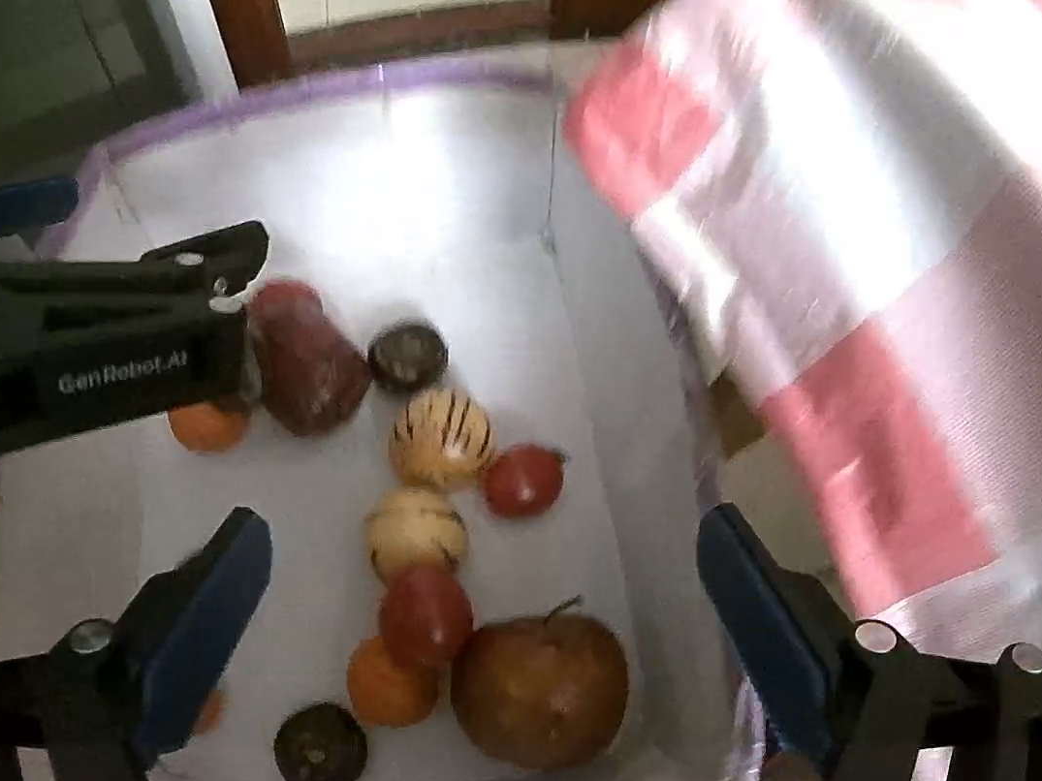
Input: Cutting the photo along a vertical line between the red tomato at pixel [522, 481] and the small dark fruit at pixel [318, 747], which half, right or left, would the red tomato at pixel [522, 481] end up in?
A. left
B. right
Output: B
Input: Moving the center of a region of interest from the small dark fruit at pixel [318, 747] over to the large brown fruit at pixel [539, 690], is the horizontal move to the right or left?
A. right
B. left
Output: A
Input: Would it be wrong to say the part of the pink-and-white plastic bag at pixel [948, 192] is in the right half of the picture?
A. yes
B. no
Output: B
Input: Which side of the pink-and-white plastic bag at pixel [948, 192] would you tap to send it away from the middle of the picture, right or left?
A. right
B. left
Output: B
